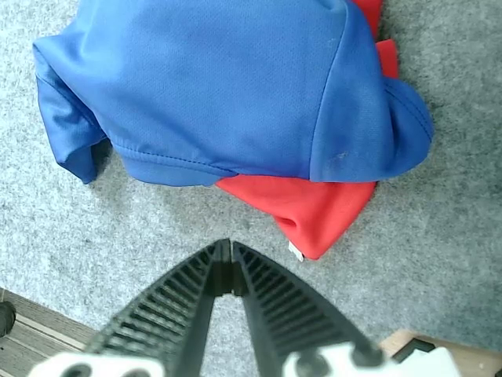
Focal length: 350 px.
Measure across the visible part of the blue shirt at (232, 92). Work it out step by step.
Real size ≈ 26.8 cm
Edges: (38, 92), (416, 92)
Size in pixels = 416 - 38 = 378 px
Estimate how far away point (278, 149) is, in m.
0.209
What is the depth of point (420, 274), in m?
0.239
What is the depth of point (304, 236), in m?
0.239
